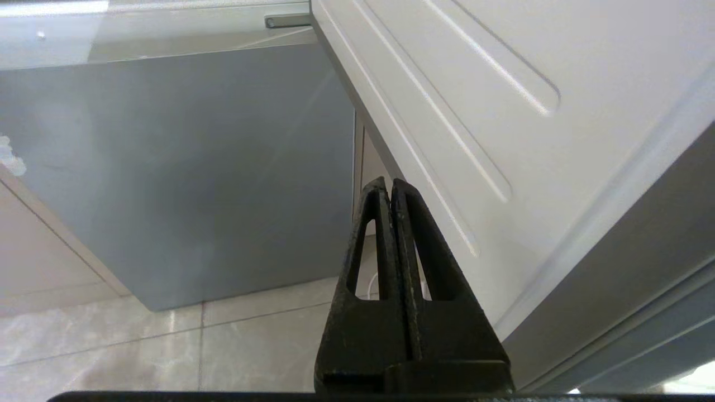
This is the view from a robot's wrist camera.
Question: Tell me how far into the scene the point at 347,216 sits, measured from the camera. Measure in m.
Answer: around 0.929 metres

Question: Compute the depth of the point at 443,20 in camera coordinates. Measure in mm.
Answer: around 196 millimetres

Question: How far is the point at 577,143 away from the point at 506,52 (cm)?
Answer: around 5.2 centimetres

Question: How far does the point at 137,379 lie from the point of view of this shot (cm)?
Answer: around 95.6 centimetres

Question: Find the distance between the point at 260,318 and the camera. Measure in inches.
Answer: around 42.3 inches

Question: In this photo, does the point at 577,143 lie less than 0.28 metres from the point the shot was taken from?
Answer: yes

